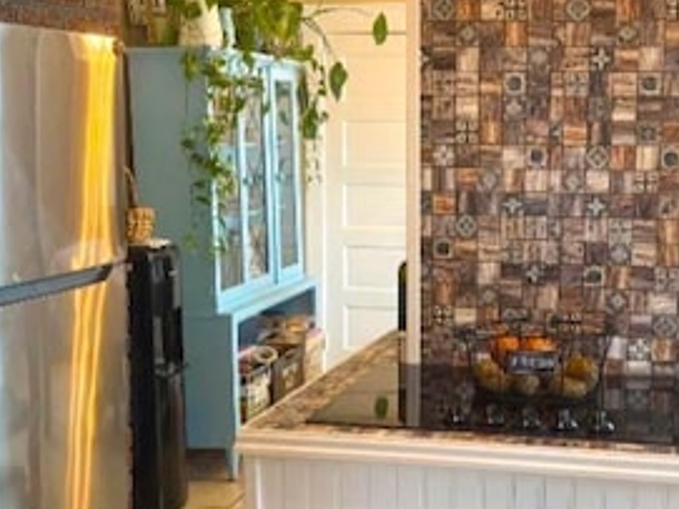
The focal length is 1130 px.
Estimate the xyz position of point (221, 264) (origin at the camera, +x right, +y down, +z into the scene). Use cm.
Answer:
(-45, 4, 443)

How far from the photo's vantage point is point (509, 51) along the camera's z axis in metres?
2.30

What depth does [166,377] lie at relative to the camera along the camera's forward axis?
412 cm

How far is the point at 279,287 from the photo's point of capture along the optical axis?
5.01 m

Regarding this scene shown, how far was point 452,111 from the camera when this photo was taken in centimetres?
236

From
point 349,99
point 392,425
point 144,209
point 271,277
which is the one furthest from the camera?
point 349,99

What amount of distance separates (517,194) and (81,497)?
4.48ft

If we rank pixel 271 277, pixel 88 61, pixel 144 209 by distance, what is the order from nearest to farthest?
1. pixel 88 61
2. pixel 144 209
3. pixel 271 277

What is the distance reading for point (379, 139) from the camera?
6232mm

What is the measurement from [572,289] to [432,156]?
1.33 feet

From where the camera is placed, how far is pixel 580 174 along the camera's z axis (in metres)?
2.29

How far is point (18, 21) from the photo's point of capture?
2.92 meters

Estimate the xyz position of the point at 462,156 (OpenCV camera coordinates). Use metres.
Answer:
(0.26, -0.20, 2.36)

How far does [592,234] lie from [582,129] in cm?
22

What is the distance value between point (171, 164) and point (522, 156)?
2222mm

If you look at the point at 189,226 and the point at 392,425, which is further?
the point at 189,226

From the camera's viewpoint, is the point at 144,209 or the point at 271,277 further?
the point at 271,277

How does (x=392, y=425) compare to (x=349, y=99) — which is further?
(x=349, y=99)

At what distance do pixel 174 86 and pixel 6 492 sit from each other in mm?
2024

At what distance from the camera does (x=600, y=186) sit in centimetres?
228

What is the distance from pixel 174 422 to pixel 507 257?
7.07ft

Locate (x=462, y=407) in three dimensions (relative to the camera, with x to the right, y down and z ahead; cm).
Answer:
(23, 28, 205)

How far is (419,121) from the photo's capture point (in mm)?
2382
